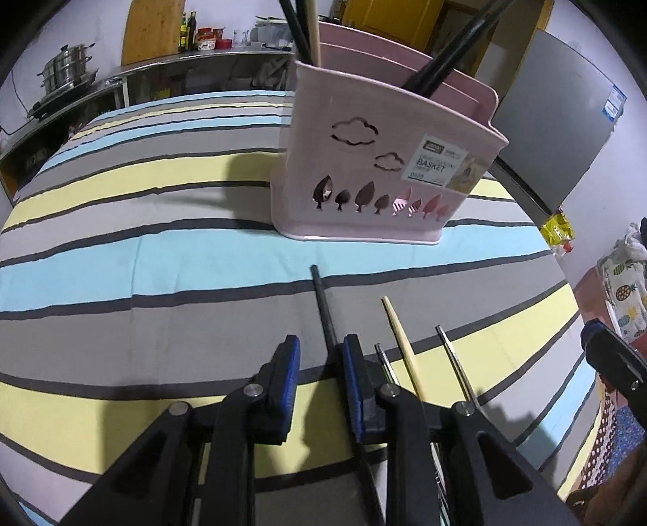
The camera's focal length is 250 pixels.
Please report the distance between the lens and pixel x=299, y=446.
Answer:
~3.9 inches
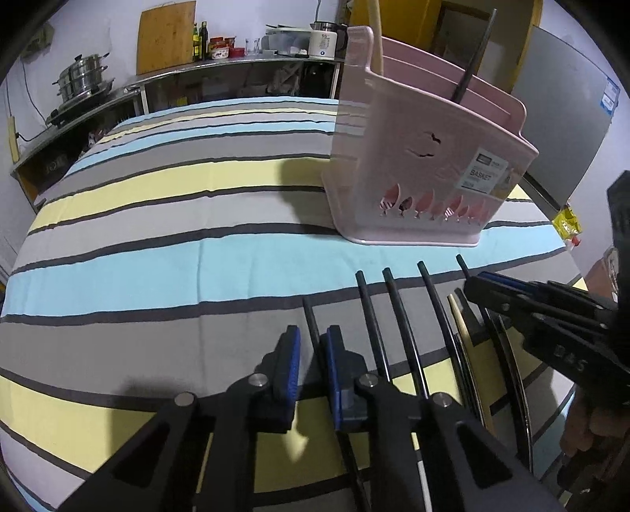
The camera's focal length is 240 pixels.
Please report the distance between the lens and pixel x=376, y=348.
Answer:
~4.8 inches
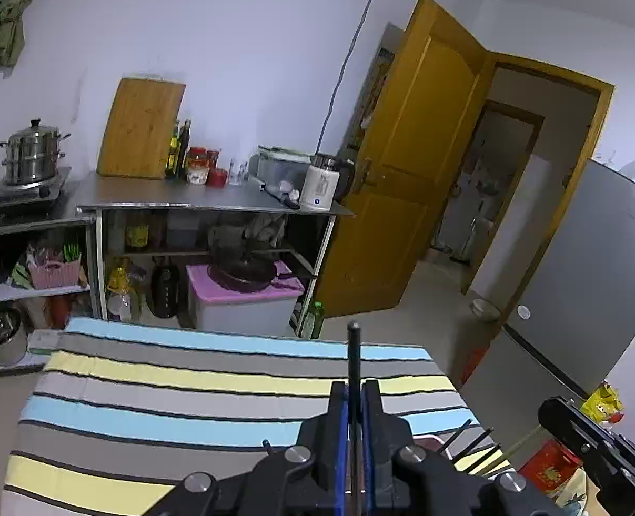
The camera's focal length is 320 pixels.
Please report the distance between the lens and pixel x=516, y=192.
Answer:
~101.1 inches
